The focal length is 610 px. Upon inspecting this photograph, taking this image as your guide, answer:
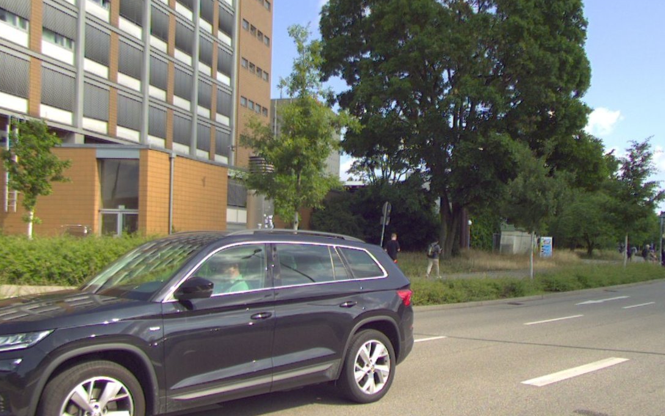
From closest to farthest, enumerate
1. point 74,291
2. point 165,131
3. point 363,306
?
point 74,291, point 363,306, point 165,131

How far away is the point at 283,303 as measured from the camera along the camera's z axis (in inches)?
208

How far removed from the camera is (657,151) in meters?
30.2

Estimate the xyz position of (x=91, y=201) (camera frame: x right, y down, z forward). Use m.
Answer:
(-10.35, -0.28, 25.80)

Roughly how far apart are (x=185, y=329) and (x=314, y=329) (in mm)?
1346

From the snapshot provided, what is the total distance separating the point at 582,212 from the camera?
64979mm

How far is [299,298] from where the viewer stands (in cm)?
537

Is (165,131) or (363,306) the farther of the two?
(165,131)

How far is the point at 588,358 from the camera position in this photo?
338 inches

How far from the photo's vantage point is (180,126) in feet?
162

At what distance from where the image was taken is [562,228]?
67886 mm

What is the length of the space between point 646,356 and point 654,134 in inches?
978

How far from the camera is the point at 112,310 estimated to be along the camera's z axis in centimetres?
420

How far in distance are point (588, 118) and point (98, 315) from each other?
32519 millimetres

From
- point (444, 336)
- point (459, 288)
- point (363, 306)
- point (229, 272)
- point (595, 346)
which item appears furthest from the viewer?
point (459, 288)

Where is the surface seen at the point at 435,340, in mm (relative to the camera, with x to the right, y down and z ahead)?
(1738, 2158, 10196)

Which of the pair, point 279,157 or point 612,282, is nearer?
point 279,157

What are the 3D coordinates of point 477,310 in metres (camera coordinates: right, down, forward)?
(3.74, 2.53, 15.60)

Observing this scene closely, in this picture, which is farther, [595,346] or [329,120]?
[329,120]

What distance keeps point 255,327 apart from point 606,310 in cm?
1355

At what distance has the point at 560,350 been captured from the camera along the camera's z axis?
924cm

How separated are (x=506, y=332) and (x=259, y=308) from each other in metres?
7.42

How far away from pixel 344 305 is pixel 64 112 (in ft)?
119
